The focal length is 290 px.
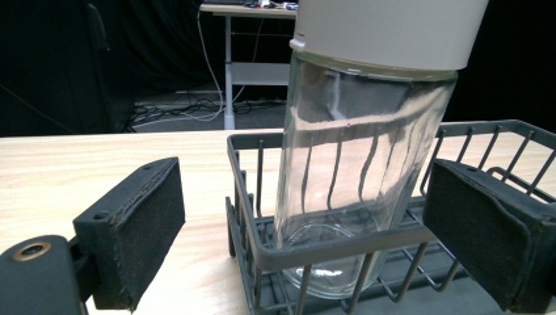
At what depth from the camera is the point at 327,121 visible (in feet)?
0.313

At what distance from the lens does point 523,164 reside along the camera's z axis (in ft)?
1.266

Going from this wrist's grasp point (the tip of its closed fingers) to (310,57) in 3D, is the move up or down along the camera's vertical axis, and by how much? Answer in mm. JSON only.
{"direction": "up", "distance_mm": 40}

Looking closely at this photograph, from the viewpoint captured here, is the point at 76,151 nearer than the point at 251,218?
No

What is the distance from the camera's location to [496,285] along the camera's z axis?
0.070m

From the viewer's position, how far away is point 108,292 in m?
0.065

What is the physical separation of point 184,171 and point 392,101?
0.271 m

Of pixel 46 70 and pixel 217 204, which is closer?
pixel 217 204

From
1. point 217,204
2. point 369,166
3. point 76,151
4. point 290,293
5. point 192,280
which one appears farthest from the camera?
point 76,151

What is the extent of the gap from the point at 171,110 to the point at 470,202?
7.250ft

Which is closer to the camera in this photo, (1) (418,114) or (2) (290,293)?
(1) (418,114)

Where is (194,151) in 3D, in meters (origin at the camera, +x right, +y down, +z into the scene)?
(-0.104, -0.008, 0.358)

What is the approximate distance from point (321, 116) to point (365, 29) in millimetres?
29

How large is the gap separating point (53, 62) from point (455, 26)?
1592 mm

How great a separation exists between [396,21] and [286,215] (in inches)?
3.25

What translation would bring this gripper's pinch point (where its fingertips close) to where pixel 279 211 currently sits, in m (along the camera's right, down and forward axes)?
(-0.009, 0.017, 0.016)

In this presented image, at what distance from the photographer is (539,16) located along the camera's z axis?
3.592 feet

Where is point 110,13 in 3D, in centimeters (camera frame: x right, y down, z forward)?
(-90.8, -78.3, 153.4)

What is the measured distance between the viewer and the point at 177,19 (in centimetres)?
187.1

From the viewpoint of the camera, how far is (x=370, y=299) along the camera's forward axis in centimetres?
17.1

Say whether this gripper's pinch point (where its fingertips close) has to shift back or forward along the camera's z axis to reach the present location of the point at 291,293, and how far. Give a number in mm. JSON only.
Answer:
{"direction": "forward", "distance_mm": 48}

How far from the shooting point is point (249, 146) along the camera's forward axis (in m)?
0.172

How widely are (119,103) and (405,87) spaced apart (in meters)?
1.830

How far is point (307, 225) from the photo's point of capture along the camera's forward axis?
115 millimetres

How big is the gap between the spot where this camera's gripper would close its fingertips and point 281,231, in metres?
0.032

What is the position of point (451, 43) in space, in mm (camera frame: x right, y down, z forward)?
(50, -33, 82)

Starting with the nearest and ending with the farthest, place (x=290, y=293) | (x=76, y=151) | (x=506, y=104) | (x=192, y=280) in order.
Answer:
(x=290, y=293) → (x=192, y=280) → (x=76, y=151) → (x=506, y=104)
